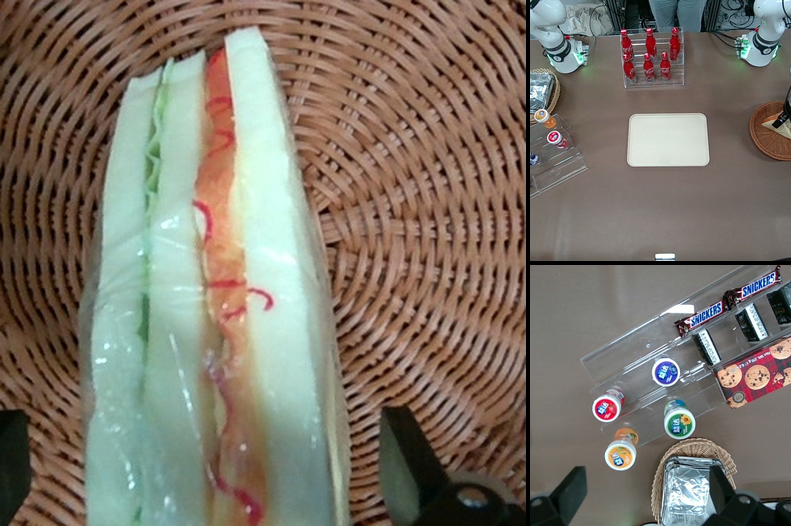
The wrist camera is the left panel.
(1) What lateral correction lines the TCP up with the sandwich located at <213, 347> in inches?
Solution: left: 0.1 in
